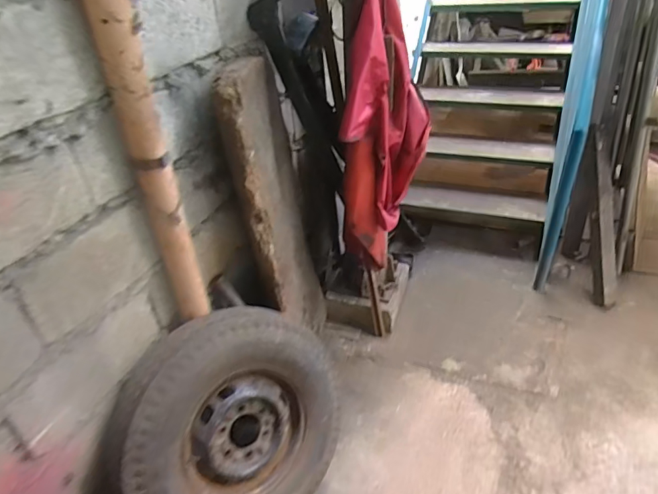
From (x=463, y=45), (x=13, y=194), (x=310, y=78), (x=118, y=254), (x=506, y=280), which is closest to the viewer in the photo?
(x=13, y=194)

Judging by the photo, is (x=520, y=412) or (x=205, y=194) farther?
(x=520, y=412)

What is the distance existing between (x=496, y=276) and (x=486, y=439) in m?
0.840

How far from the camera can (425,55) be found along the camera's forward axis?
2533 mm

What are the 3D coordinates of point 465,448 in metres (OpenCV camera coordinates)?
(0.450, 0.660, 1.473)

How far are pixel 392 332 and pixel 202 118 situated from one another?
1143mm

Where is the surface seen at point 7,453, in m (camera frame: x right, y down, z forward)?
(-0.635, 0.407, 0.886)

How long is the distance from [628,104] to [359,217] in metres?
1.210

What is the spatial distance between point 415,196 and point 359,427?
1.192 m

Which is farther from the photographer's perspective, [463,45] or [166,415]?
[463,45]

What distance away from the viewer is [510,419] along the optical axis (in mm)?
1540

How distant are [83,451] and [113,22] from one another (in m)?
0.940

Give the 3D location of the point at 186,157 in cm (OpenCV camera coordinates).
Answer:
(-38.6, -24.2, 121.4)

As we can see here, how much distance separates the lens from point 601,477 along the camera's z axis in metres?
1.361

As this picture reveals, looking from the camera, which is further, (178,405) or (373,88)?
(373,88)

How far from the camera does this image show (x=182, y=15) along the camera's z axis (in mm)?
1131

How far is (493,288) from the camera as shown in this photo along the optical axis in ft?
6.711

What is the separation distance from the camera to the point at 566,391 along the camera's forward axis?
5.266 feet

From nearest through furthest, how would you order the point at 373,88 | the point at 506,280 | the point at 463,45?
the point at 373,88
the point at 506,280
the point at 463,45

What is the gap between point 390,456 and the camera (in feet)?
4.817

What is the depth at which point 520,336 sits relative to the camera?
180.9 cm

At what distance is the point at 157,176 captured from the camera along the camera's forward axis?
1.024 meters

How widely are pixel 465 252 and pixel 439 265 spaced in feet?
0.555
